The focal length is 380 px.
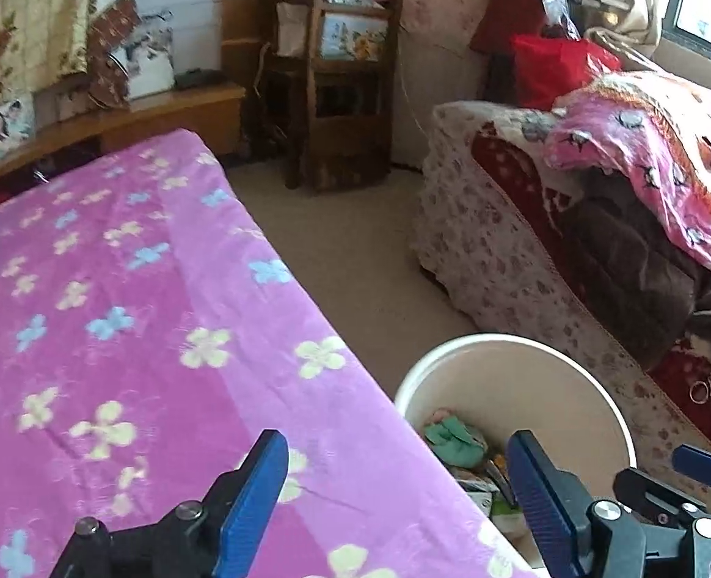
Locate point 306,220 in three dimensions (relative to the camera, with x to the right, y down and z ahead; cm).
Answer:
(-16.9, -23.4, 126.3)

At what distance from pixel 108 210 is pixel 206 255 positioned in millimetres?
207

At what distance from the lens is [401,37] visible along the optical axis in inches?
50.96

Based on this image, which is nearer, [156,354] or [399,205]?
[156,354]

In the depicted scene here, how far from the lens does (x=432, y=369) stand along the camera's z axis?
0.37 meters

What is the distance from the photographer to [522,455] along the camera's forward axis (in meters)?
0.10

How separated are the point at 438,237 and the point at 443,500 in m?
0.82

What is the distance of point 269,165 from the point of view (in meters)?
1.61

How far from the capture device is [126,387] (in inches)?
8.56

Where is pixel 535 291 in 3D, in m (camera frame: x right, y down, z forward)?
(0.351, -0.002, 0.676)

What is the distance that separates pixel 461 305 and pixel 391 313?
0.599ft

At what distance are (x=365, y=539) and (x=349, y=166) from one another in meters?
1.39

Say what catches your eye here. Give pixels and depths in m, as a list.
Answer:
- purple flowered cloth (120,315): 0.267 m
- bin (517,344): 0.392 m

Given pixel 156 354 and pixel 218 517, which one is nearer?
pixel 218 517

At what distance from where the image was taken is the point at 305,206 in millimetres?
1340

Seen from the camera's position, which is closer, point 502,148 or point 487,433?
point 487,433

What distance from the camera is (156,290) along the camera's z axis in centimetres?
29.3

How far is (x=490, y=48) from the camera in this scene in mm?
1195
